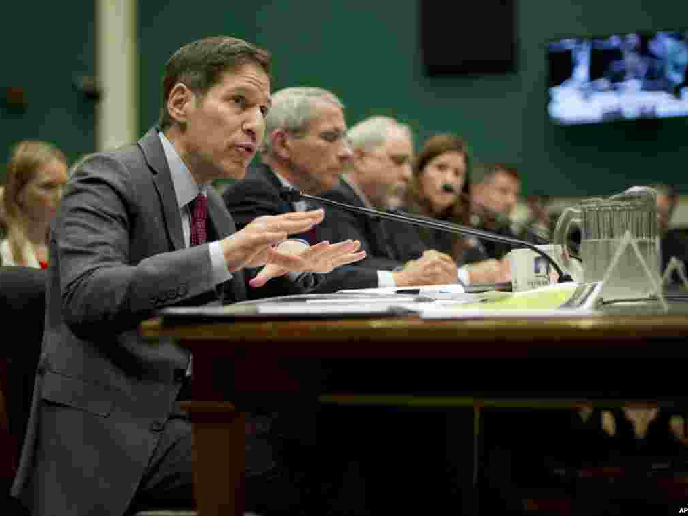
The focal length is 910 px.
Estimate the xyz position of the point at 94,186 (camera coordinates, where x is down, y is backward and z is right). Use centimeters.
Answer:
(-12, -156, -43)

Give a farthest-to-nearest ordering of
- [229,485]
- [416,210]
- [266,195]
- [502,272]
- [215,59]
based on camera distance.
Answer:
[416,210] > [502,272] > [266,195] > [215,59] > [229,485]

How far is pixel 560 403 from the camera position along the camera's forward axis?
3.37ft

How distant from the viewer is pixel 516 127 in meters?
6.90

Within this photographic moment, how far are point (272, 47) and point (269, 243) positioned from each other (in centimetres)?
625

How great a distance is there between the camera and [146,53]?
749 centimetres

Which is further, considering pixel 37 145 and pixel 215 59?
pixel 37 145

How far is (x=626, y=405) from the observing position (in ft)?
3.36

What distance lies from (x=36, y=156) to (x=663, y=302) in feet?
8.72

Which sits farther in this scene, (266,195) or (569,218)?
(266,195)

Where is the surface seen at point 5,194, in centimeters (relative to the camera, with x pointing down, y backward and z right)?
(-23, -333, -124)

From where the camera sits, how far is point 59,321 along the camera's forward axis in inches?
61.5

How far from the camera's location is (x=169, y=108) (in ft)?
6.07

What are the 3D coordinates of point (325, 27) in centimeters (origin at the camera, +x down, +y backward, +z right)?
(-185, -728, -15)

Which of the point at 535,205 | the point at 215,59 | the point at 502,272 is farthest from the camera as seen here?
the point at 535,205

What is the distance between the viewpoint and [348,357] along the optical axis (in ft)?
3.46

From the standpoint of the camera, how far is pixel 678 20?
6534mm

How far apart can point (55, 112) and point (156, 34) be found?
41.0 inches

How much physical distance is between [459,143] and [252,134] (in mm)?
2679

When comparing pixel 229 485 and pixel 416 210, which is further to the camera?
pixel 416 210

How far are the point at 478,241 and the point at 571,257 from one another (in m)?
2.17

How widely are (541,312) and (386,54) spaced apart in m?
6.24

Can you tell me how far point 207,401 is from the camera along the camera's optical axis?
110cm
